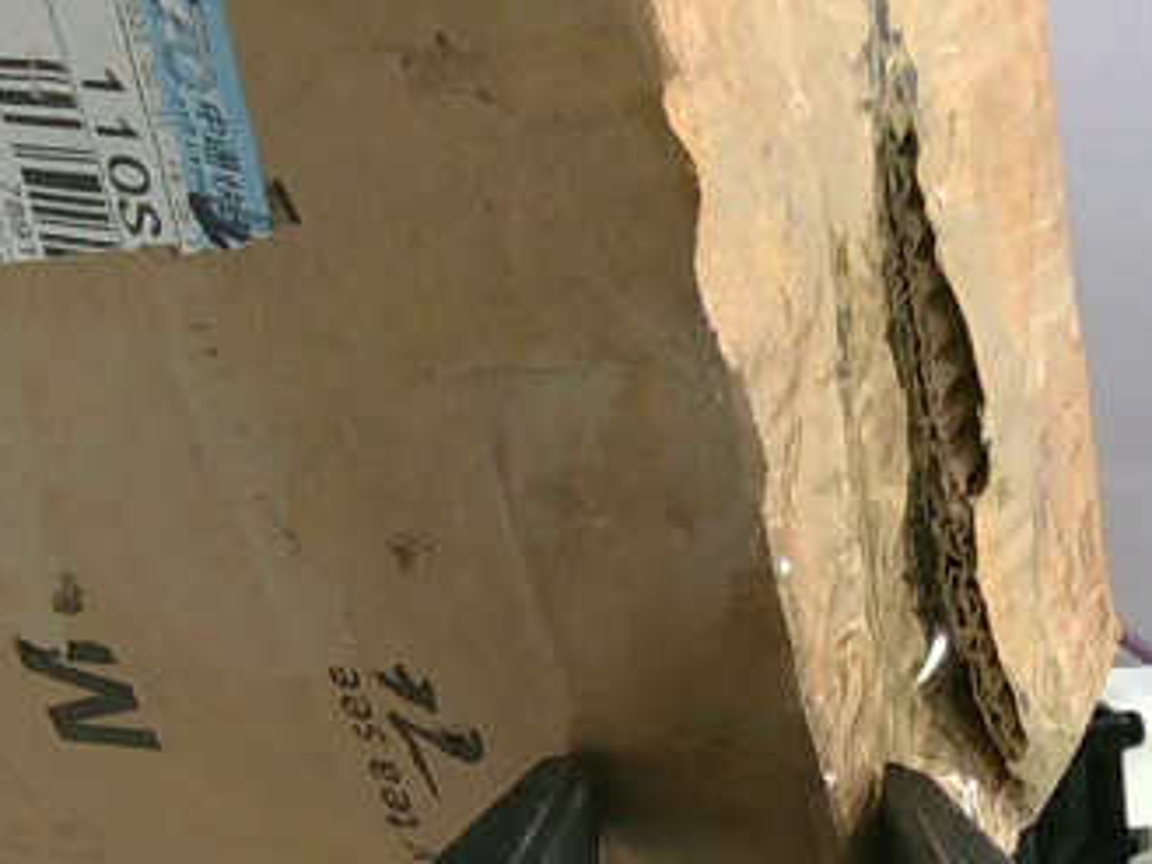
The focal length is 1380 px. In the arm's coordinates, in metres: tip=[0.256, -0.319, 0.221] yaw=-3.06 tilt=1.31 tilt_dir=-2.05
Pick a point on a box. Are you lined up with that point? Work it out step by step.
Box: at (632, 421)
Where the gripper would land if lowered straight down: (16, 774)
Offset right in the image ≈ -0.037 m (measured parallel to the ground, though from here the point appears right of the landing spot)
Offset up in the image ≈ 0.032 m
Image right, in the arm's axes = (cos(yaw), sin(yaw)) = (cos(-3.06), sin(-3.06)) = (-0.997, -0.082)
Image up, in the arm's axes = (-sin(yaw), cos(yaw)) = (0.082, -0.997)
Move = offset right × image right + offset up × image up = -0.037 × (-0.997, -0.082) + 0.032 × (0.082, -0.997) = (0.040, -0.029) m
Goal = tip + move = (0.256, -0.319) + (0.040, -0.029) = (0.296, -0.348) m
Length of the move = √(0.040² + (-0.029)²) = 0.049 m
Lined up (within 0.02 m)? 0.049 ≥ 0.02, so no
